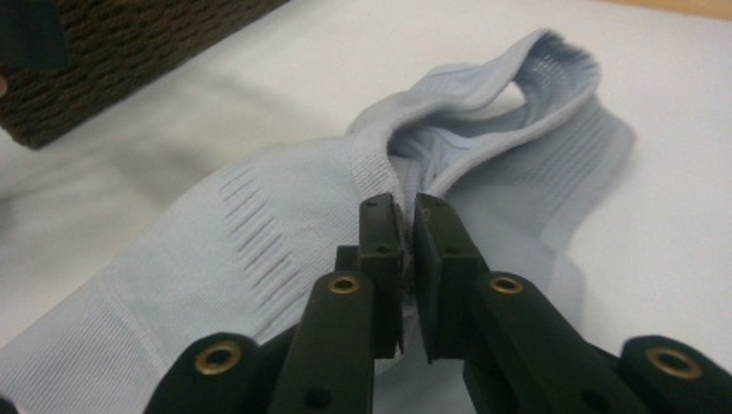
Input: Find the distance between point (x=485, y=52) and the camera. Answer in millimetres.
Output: Roughly 314 millimetres from the viewpoint.
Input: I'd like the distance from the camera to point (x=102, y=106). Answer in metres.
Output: About 0.324 metres.
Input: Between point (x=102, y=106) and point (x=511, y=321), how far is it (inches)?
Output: Looks like 14.9 inches.
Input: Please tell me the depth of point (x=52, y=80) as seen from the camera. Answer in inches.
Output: About 11.5 inches.
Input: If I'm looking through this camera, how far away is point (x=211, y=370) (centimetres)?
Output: 5.4 centimetres.
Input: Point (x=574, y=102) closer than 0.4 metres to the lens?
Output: yes
